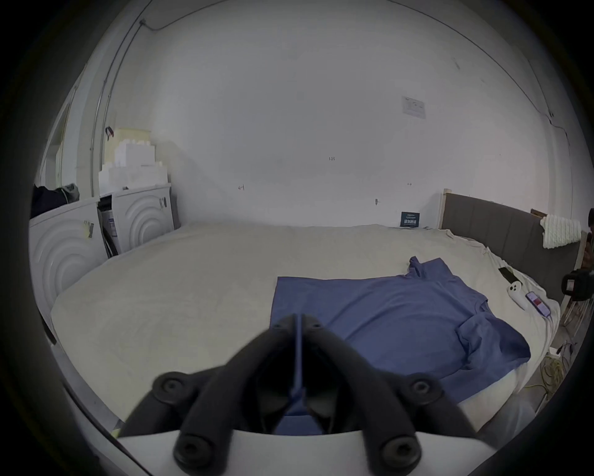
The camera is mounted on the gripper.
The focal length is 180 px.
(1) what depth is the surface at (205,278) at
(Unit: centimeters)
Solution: Approximately 50.8 centimeters
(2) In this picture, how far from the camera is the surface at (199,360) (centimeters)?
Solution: Approximately 23.8 centimeters
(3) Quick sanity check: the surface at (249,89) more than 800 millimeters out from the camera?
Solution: Yes
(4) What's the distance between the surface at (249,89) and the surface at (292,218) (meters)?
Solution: Approximately 1.043 meters
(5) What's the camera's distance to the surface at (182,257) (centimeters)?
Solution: Approximately 62.6 centimeters
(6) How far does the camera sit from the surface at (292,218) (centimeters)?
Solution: Approximately 124.5 centimeters
